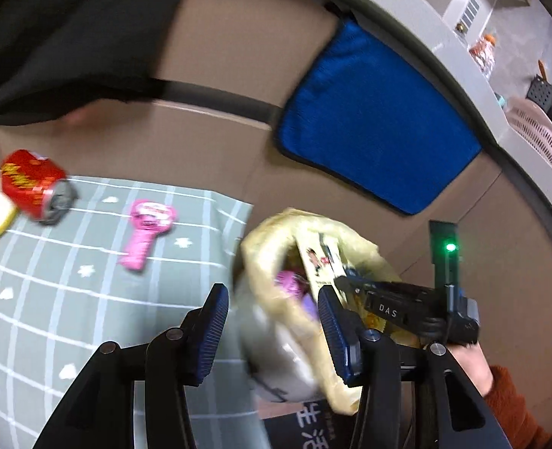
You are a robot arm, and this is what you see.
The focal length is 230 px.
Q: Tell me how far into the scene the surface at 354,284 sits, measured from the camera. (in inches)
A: approximately 9.6 in
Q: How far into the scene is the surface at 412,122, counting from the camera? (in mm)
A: approximately 260 mm
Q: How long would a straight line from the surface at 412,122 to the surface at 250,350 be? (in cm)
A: approximately 34.2 cm
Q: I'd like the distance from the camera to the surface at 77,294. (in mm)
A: approximately 146 mm
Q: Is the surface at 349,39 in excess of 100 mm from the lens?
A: yes
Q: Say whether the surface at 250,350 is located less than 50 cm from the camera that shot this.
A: yes
